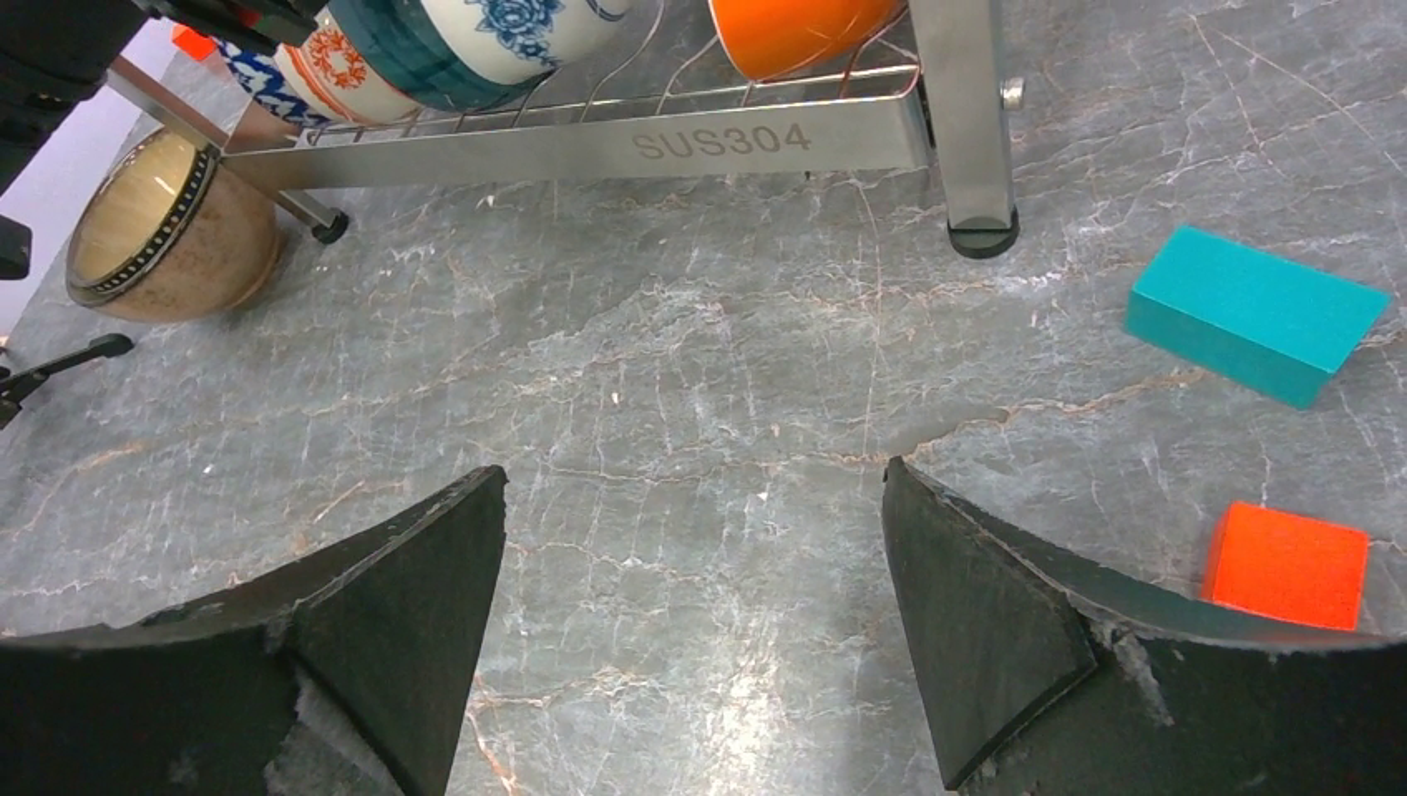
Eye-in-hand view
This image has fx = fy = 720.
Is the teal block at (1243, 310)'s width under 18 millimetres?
nope
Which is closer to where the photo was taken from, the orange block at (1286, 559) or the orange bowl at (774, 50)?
the orange block
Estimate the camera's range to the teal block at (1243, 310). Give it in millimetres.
185 millimetres
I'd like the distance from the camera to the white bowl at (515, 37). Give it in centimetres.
23.8 centimetres
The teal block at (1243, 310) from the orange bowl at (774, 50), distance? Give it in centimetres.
15.3 centimetres
